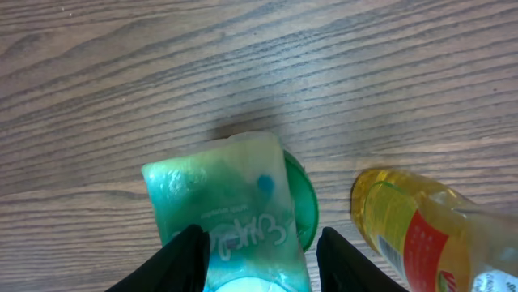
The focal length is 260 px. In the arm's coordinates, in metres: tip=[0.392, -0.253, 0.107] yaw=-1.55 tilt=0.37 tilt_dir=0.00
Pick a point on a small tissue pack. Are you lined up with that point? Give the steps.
Small tissue pack: at (222, 191)
Going straight down, the gripper lands at: (257, 239)
Error right in the picture ≈ -0.012 m
Error up in the picture ≈ 0.018 m
Picture right, in the arm's axes = (cos(yaw), sin(yaw)) = (cos(-1.55), sin(-1.55)) = (0.021, -1.000)
Picture up, in the arm's axes = (-sin(yaw), cos(yaw)) = (1.000, 0.021)
Move = error right * picture right + error up * picture up = -0.012 * (0.021, -1.000) + 0.018 * (1.000, 0.021) = (0.018, 0.012) m
New position = tip + move = (0.392, -0.253) + (0.018, 0.012) = (0.410, -0.241) m
Distance to move = sqrt(0.018^2 + 0.012^2) = 0.022 m
Lined up (within 0.02 m)? 0.022 >= 0.02, so no
